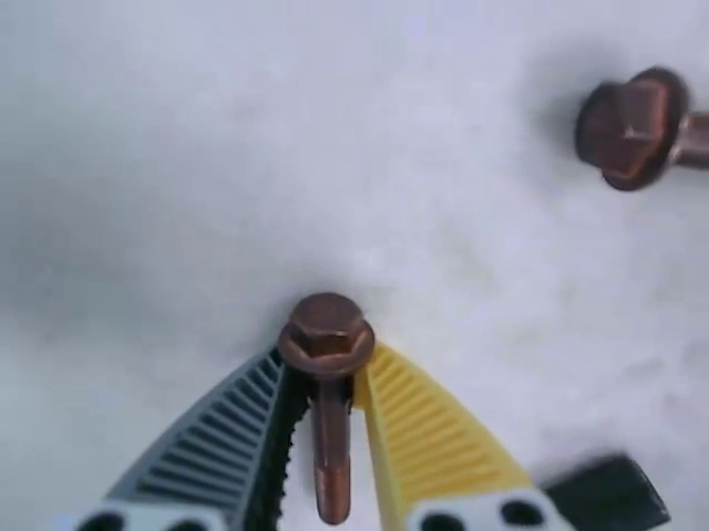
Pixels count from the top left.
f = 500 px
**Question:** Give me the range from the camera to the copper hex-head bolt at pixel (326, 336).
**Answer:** 105 millimetres.

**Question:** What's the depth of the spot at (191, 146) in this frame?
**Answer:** 104 millimetres.

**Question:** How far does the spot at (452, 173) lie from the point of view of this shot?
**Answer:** 105 millimetres.

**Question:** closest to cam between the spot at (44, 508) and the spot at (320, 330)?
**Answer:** The spot at (320, 330).

